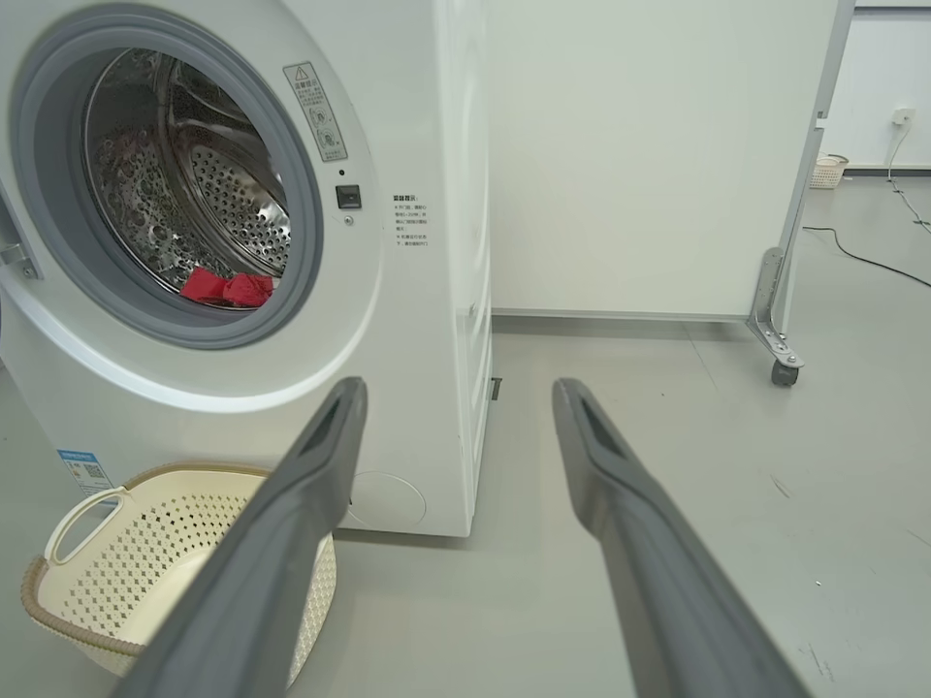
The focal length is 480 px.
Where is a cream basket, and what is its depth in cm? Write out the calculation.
Pixel: (103, 592)
Edge pixels: (65, 637), (189, 463)
Apparent size = √((189 − 65)² + (637 − 463)²) = 214 px
Physical size ≈ 21.0 cm
Depth = focal length × physical size ÷ apparent size = 480 × 21.0 ÷ 214 = 47.1 cm
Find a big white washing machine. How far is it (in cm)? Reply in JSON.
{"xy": [240, 139], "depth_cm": 69.8}
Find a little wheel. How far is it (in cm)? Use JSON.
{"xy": [784, 376], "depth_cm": 86.2}
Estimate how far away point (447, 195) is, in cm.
38.3
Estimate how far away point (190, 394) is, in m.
0.548
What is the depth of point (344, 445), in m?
0.086
